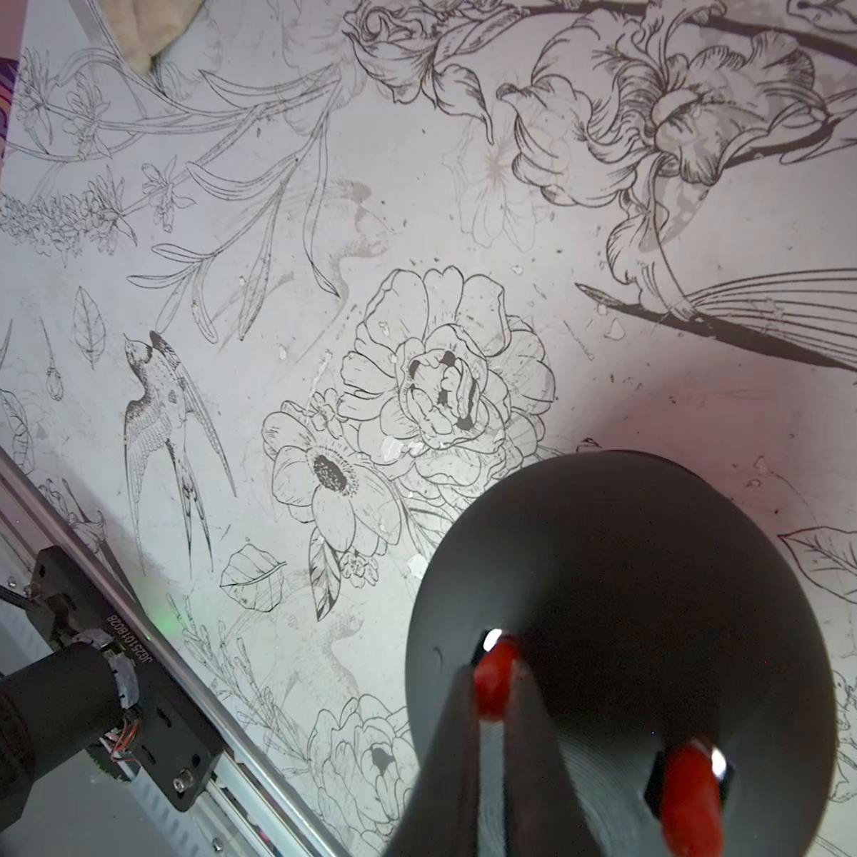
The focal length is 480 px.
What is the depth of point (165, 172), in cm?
27.4
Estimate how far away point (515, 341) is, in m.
0.209
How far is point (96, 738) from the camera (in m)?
0.323
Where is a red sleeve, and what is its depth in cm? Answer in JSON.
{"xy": [495, 690], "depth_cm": 9.1}
